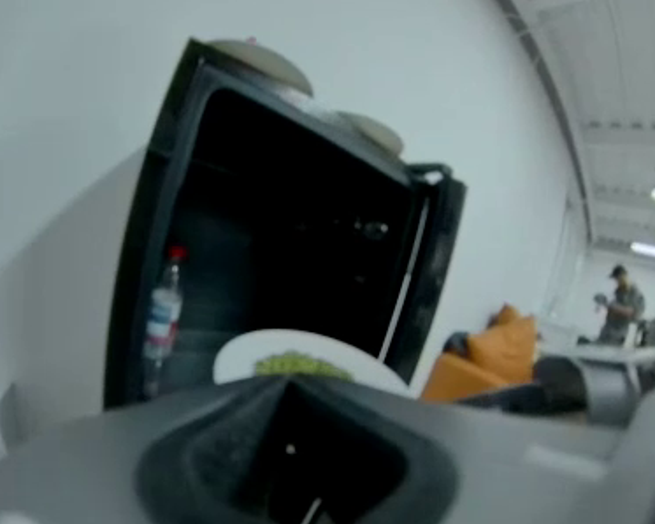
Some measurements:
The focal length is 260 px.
Find the real distance, not the image one, between the spot at pixel (494,57) and the spot at pixel (360,7). Use centimeters. Roughly is fine. Leave out the unit. -> 107
is the spot at pixel (48,283) behind the spot at pixel (360,7) depth-wise
Yes or no? -> no
does the spot at pixel (494,57) exceed 200 cm in distance from the camera
Yes or no? -> no
